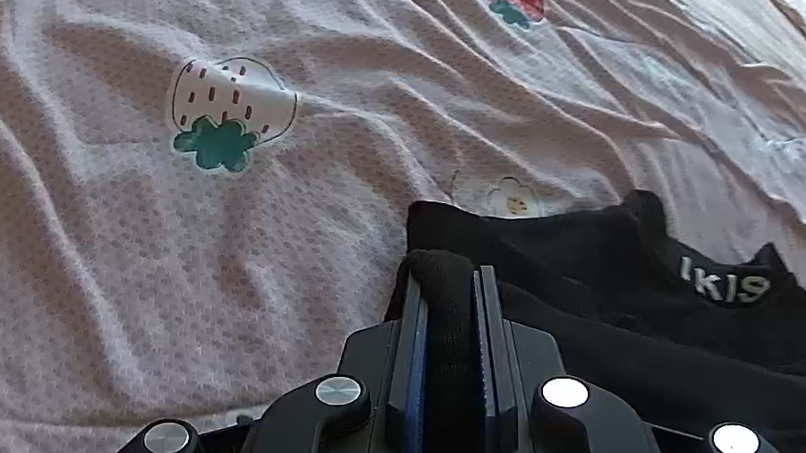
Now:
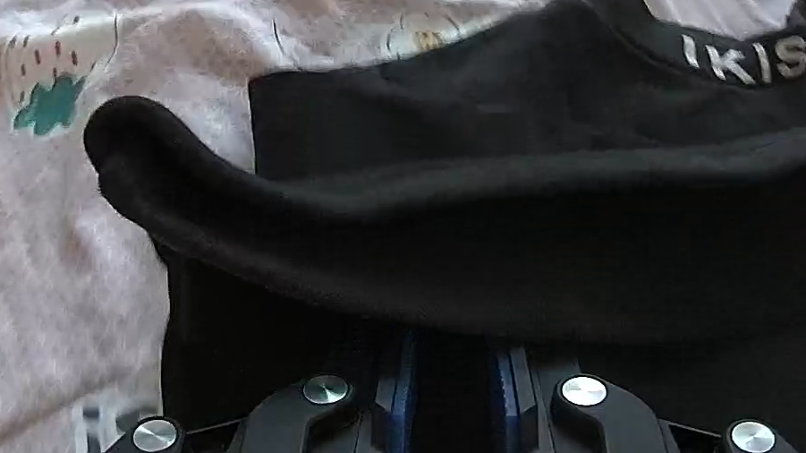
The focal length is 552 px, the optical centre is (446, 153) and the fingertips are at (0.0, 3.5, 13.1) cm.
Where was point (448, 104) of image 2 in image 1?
[548, 269]
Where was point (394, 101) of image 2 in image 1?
[518, 257]
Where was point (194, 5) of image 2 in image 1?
[359, 113]
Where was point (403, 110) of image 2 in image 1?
[521, 265]
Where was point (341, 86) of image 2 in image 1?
[486, 235]
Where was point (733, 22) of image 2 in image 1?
[717, 249]
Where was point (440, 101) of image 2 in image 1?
[544, 266]
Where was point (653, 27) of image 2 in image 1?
[667, 244]
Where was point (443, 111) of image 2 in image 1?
[545, 274]
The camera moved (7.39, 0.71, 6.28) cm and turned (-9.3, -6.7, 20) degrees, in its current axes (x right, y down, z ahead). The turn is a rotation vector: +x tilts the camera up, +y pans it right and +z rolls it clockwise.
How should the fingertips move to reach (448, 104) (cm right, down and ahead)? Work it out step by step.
Same point in image 1: (548, 269)
Lens distortion: small
Without the rotation = (548, 269) rotated by (9.3, 6.7, -20) degrees = (632, 128)
Disparity in x = 632 - 448 = 184 px
Pixels from centre = 632 - 446 = 186 px
Depth = (focal length * move right - pixels from centre * move ahead) / disparity = (552 * 7.39 - 186 * 6.28) / 184 = (4079.28 - 1168.08) / 184 = 2911.2 / 184 = 15.8 cm
Right of the camera = (x - centre x) * depth / focal length = (448 - 446) * 15.8 / 552 = 0.1 cm
Down from the camera = (y - centre y) * depth / focal length = (104 - 153) * 15.8 / 552 = -1.4 cm
From the fingertips = (right, down, depth) - fingertips = (0.1, -1.4, 15.8) - (0.0, 3.5, 13.1) = (0.1, -4.9, 2.7) cm
Would closing now pinch that exact spot? no
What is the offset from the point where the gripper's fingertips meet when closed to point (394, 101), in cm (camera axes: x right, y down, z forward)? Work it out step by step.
Same point in image 1: (518, 257)
Lens distortion: small
Without the rotation = (518, 257) rotated by (9.3, 6.7, -20) degrees = (599, 127)
Disparity in x = 599 - 394 = 205 px
Pixels from centre = 599 - 446 = 153 px
Depth = (focal length * move right - pixels from centre * move ahead) / disparity = (552 * 7.39 - 153 * 6.28) / 205 = (4079.28 - 960.84) / 205 = 3118.44 / 205 = 15.2 cm
Right of the camera = (x - centre x) * depth / focal length = (394 - 446) * 15.2 / 552 = -1.4 cm
Down from the camera = (y - centre y) * depth / focal length = (101 - 153) * 15.2 / 552 = -1.4 cm
From the fingertips = (right, down, depth) - fingertips = (-1.4, -1.4, 15.2) - (0.0, 3.5, 13.1) = (-1.4, -4.9, 2.1) cm
Would closing now pinch that exact spot? no
